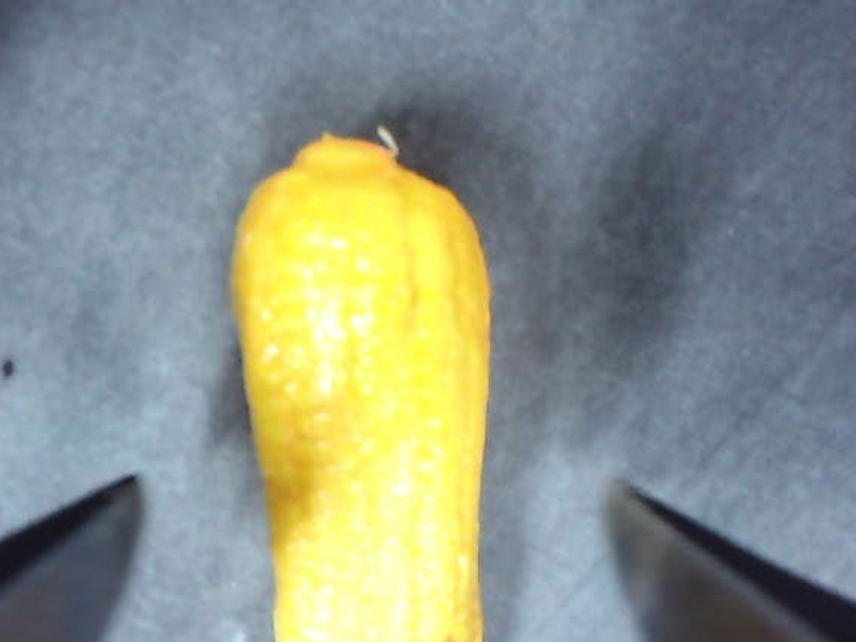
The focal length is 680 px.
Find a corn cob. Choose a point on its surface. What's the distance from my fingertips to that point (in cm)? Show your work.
Where the fingertips would meet: at (386, 494), depth ≈ 13.4 cm
Corn cob: at (368, 440), depth ≈ 10.6 cm
Forward = object depth - fingertip depth = 10.6 - 13.4 = -2.8 cm
Right of the fingertips ≈ -0.3 cm
Down from the fingertips ≈ -1.4 cm
Straight-line distance = √(forward² + right² + down²) = √((-2.8)² + (-0.3)² + (-1.4)²) = 3.1 cm
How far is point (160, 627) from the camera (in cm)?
16.2
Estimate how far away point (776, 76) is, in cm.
12.7
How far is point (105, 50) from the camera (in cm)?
13.1
